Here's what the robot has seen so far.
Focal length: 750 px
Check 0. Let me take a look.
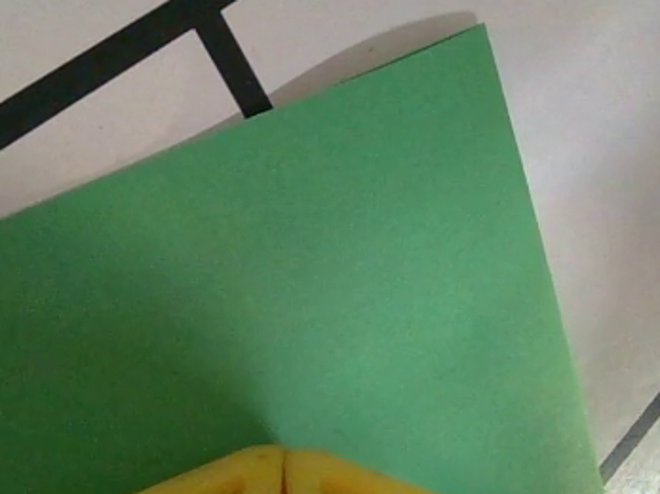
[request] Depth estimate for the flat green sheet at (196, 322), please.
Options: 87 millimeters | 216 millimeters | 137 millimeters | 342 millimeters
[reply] 87 millimeters
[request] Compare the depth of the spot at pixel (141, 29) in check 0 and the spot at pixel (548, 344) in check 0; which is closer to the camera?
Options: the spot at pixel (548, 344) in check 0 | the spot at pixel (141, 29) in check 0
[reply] the spot at pixel (141, 29) in check 0
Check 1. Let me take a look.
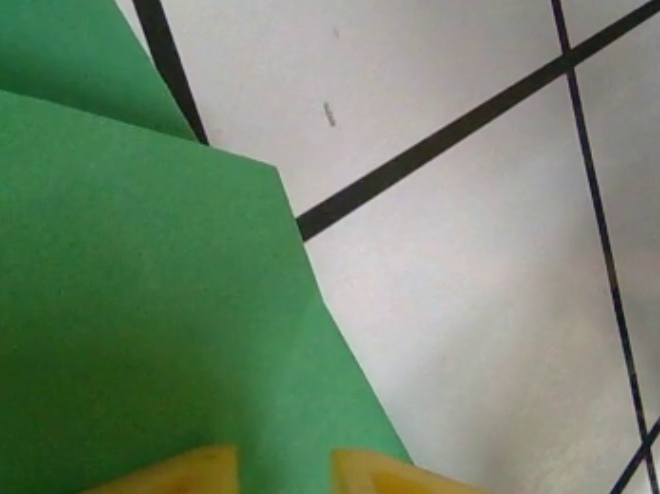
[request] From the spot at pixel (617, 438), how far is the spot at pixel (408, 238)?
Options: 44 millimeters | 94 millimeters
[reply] 94 millimeters
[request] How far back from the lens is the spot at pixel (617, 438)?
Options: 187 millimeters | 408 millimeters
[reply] 187 millimeters
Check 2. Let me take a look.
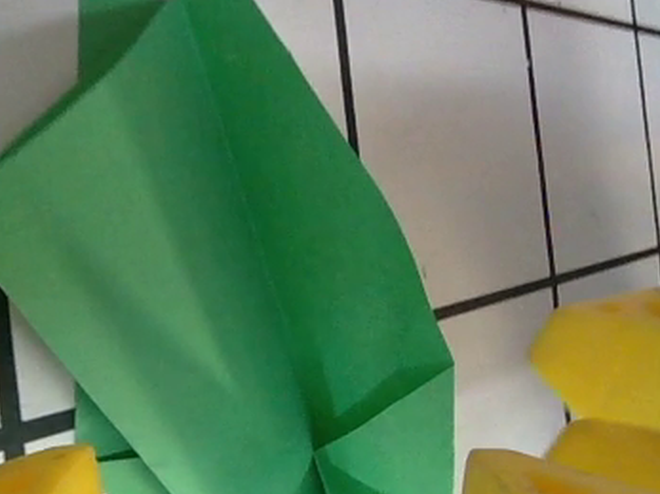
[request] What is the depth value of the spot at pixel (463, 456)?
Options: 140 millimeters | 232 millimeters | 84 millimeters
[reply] 232 millimeters
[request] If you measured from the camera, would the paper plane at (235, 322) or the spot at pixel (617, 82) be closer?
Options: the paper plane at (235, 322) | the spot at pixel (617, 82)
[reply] the paper plane at (235, 322)
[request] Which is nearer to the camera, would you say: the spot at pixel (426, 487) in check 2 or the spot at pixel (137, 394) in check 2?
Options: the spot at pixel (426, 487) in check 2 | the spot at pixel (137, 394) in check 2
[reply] the spot at pixel (137, 394) in check 2
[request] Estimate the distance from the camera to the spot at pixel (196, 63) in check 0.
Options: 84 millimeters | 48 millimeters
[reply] 84 millimeters
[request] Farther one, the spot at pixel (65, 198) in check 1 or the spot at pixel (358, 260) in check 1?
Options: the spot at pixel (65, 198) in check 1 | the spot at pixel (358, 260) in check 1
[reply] the spot at pixel (358, 260) in check 1
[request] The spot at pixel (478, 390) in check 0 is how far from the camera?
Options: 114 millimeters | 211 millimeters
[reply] 114 millimeters
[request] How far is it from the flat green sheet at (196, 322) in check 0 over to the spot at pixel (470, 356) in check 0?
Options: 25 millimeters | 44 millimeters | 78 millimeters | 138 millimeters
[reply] 44 millimeters
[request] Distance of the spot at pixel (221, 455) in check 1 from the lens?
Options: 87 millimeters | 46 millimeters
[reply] 87 millimeters
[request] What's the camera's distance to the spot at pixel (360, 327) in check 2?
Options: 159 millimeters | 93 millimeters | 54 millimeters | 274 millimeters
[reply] 159 millimeters
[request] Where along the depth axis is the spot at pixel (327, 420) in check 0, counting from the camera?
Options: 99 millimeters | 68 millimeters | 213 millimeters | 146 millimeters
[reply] 99 millimeters
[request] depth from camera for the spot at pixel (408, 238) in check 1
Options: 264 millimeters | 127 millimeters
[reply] 127 millimeters
